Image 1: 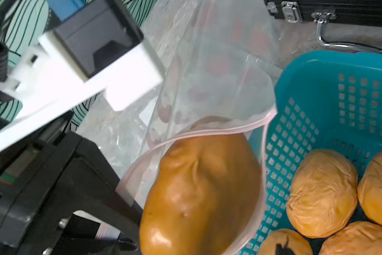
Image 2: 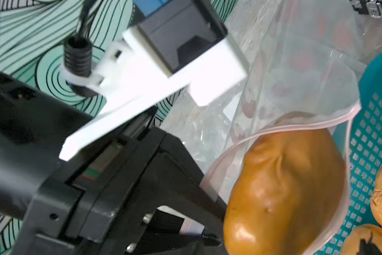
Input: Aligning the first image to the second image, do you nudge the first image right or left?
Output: right
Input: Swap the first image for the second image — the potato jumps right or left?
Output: right
